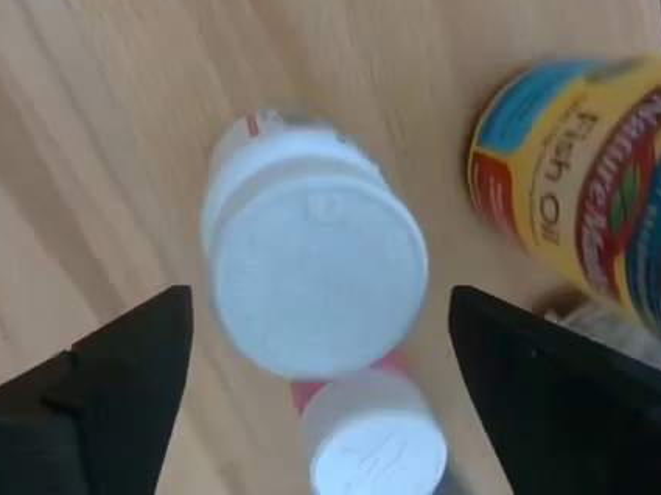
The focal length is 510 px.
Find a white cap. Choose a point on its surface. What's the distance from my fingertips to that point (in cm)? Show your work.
Where the fingertips would meet: pixel (329, 304), depth ≈ 10.9 cm
White cap: pixel (374, 441), depth ≈ 13.2 cm
Ahead = object depth − fingertip depth = 13.2 − 10.9 = 2.3 cm
Right of the fingertips ≈ 1.4 cm
Down from the fingertips ≈ 4.0 cm
Distance = √(ahead² + right² + down²) = √(2.3² + 1.4² + 4.0²) = 4.8 cm
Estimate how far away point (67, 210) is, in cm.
23.0
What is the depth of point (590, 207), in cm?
12.4
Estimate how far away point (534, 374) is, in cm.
7.7
